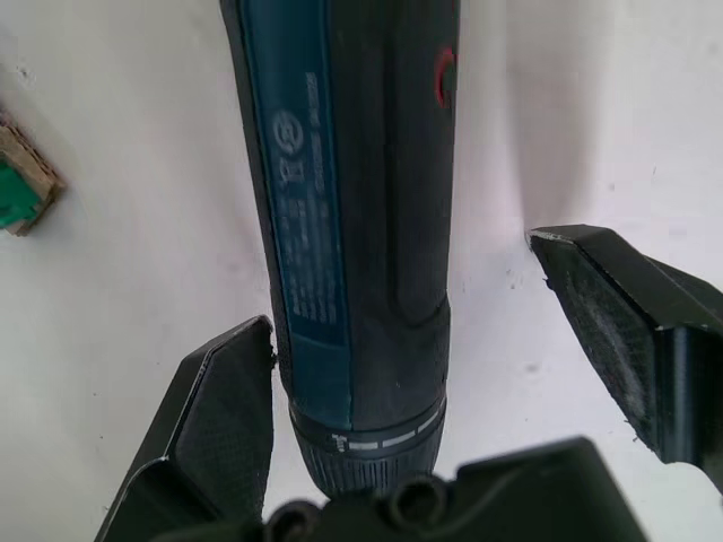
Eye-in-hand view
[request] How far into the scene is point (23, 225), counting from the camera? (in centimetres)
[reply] Roughly 12.7 centimetres from the viewpoint.
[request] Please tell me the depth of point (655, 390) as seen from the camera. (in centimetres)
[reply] Around 6.5 centimetres.
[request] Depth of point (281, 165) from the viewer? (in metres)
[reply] 0.067 metres from the camera.
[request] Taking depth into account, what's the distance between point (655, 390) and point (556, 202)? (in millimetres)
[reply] Best guess: 48 millimetres.
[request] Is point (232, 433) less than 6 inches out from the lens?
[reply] yes
